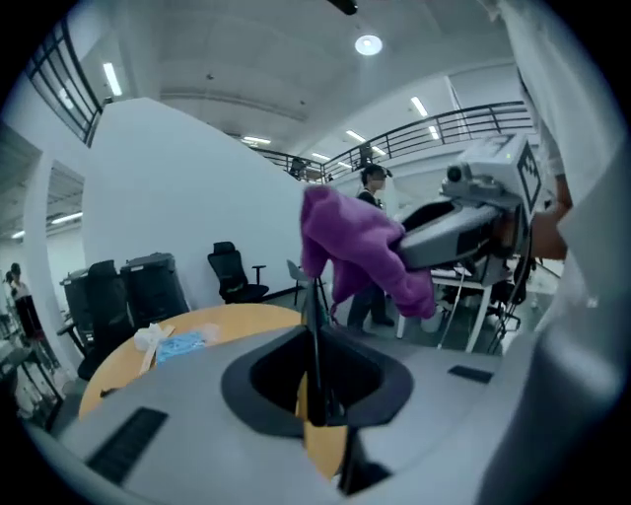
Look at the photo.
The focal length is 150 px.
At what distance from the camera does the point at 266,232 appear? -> In camera coordinates, the point at 266,232 has a depth of 2.44 meters.
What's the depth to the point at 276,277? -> The picture puts the point at 276,277 at a depth of 2.58 meters.
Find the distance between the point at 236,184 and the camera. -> From where the picture was taken, the point at 236,184 is about 2.05 meters away.
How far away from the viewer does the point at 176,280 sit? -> The point at 176,280 sits 1.27 meters from the camera.
